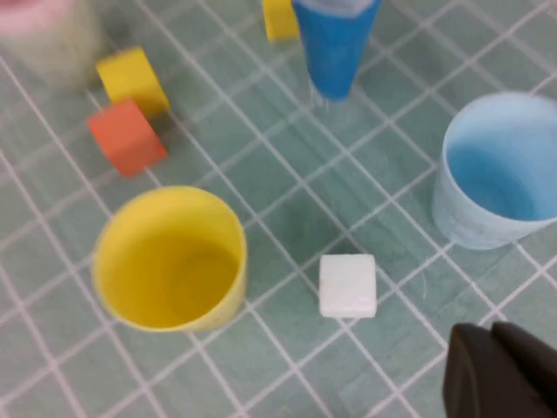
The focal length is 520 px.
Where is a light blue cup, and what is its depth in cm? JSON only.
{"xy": [496, 182], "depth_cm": 35.7}
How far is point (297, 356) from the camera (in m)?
0.33
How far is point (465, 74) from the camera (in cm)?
40.4
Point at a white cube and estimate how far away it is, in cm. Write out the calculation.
Location: (346, 274)
Edge pixels: (348, 254), (348, 317)
Size in the image = 317 - 254 = 63 px
True size: about 3.8 cm
Distance from the camera = focal length * true size / size in the image = 520 * 3.8 / 63 = 31.4 cm
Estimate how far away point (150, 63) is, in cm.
42.3
